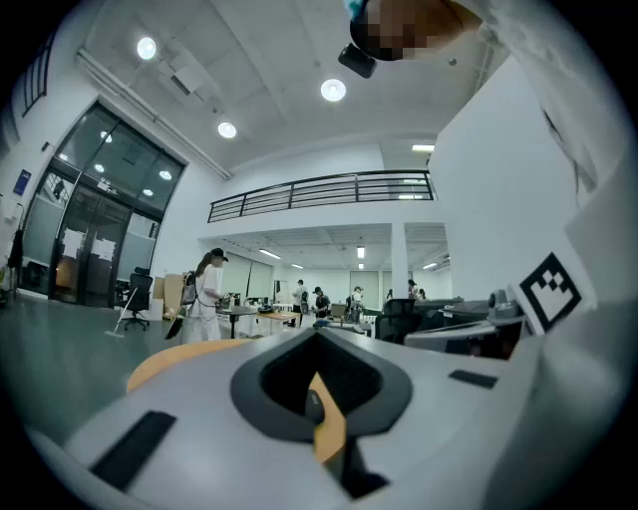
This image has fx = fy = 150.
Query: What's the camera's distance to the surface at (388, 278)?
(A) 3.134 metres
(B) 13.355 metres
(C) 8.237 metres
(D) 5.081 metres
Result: (D)
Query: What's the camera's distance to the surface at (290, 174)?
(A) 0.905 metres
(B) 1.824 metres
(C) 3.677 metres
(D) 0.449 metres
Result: (C)
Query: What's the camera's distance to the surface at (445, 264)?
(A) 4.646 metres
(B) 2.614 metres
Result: (A)
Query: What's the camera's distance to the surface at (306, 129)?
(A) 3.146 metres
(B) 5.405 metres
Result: (A)
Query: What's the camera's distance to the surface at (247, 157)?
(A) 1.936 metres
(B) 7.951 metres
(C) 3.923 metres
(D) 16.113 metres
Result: (C)
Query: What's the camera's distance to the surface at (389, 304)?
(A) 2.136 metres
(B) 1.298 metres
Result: (B)
